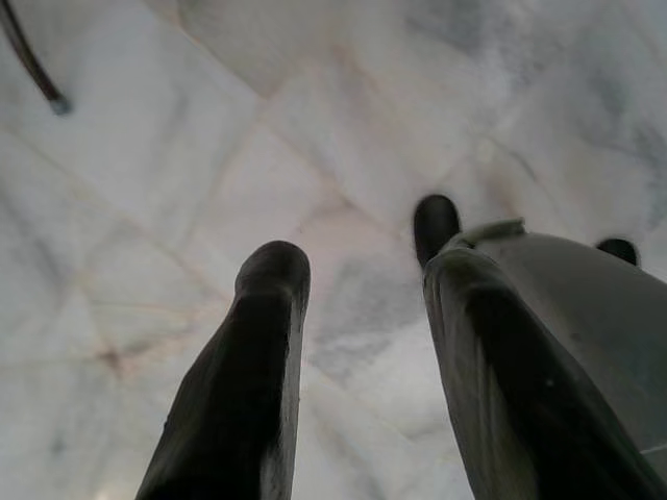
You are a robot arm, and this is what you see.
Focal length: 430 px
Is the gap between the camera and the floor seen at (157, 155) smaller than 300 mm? no
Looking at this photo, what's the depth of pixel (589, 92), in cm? 58.4 cm
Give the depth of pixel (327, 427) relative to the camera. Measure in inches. 27.3 in
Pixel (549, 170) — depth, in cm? 60.6 cm
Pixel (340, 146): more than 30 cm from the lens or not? yes
